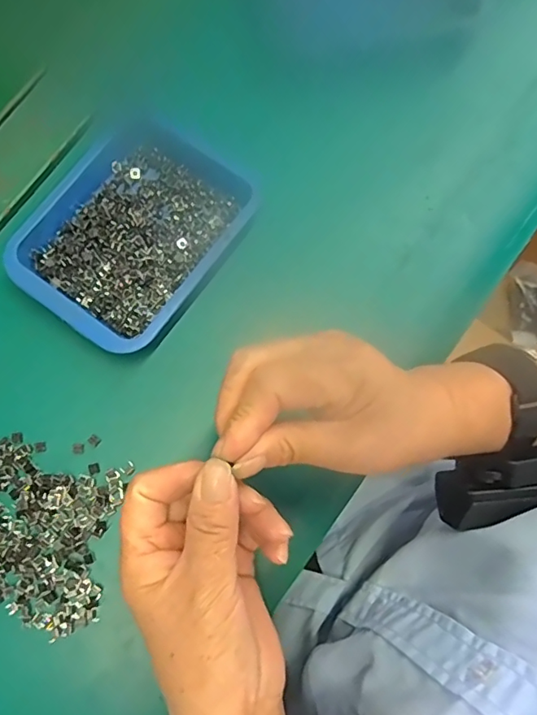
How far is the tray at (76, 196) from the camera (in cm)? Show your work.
Endpoints: (193, 146), (61, 321)
Physical span: about 14.8 cm
Span in the image = sqrt((193 - 61)^2 + (321 - 146)^2) = 219 px
Focal length: about 510 px
Depth = focal length * physical span / span in the image = 510 * 14.8 / 219 = 34.5 cm
